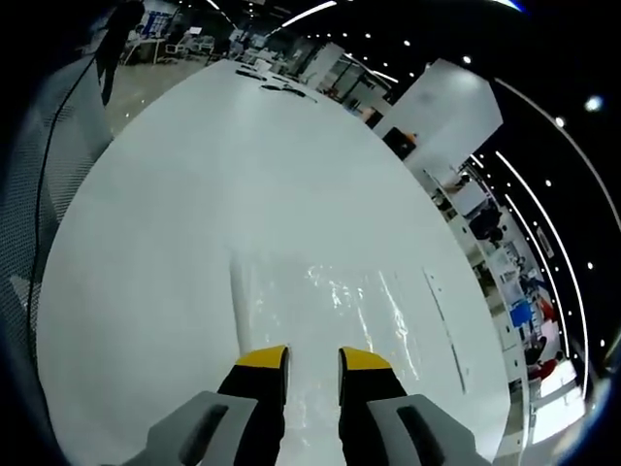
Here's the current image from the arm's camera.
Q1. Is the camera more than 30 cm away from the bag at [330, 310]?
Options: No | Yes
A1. No

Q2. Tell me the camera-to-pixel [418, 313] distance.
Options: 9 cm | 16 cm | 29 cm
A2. 29 cm

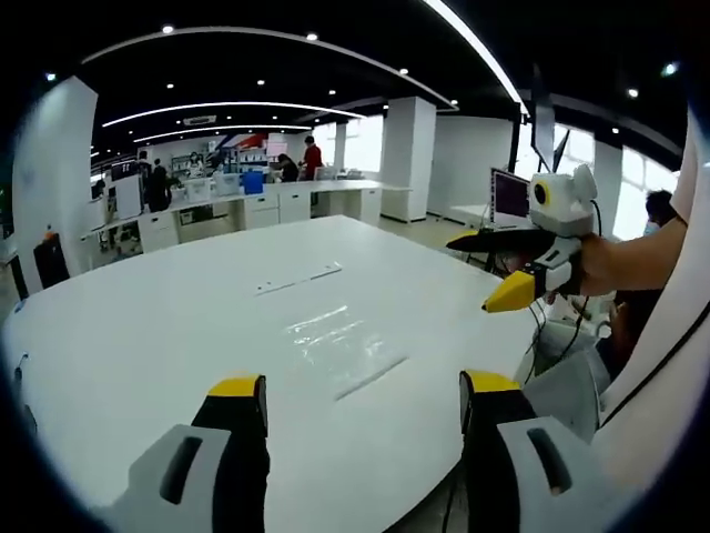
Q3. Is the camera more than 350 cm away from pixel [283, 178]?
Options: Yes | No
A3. Yes

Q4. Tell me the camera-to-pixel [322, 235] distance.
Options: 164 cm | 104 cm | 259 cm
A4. 104 cm

